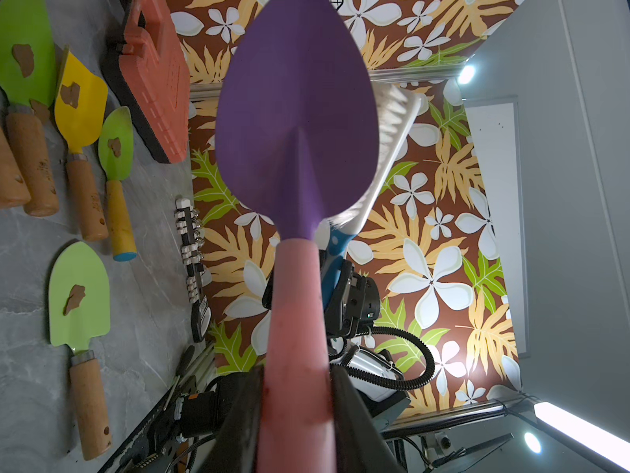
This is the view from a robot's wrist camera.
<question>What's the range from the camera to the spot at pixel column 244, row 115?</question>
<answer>That's 11.1cm.</answer>
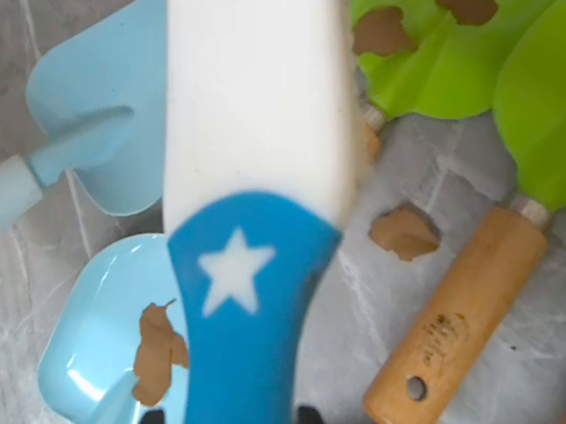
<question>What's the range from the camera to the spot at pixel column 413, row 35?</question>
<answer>That's 23.7cm.</answer>
